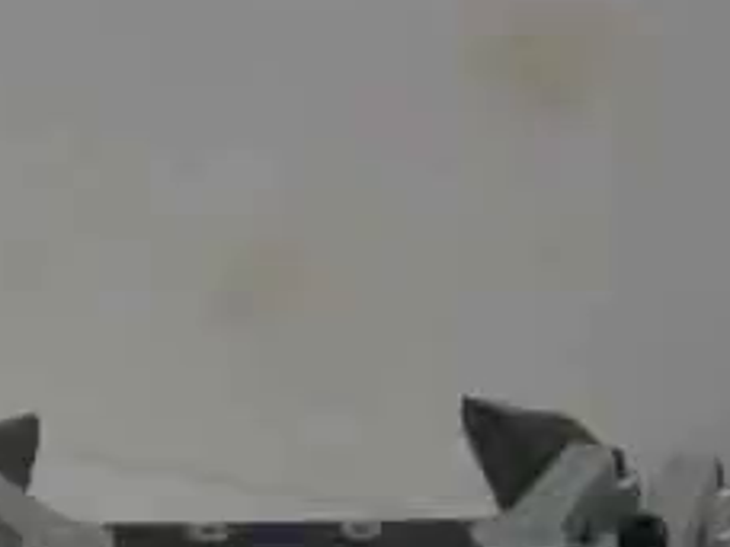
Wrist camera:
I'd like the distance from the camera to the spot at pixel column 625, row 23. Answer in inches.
Depth: 26.6 in.
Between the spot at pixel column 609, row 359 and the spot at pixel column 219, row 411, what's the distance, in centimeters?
26.3 cm
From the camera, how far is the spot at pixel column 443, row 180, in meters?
Approximately 0.690 m.
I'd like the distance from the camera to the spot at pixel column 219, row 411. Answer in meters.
The camera is 0.715 m from the spot at pixel column 219, row 411.
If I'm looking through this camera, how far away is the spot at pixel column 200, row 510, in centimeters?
It's about 67.0 cm away.
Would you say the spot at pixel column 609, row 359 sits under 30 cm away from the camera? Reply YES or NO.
NO
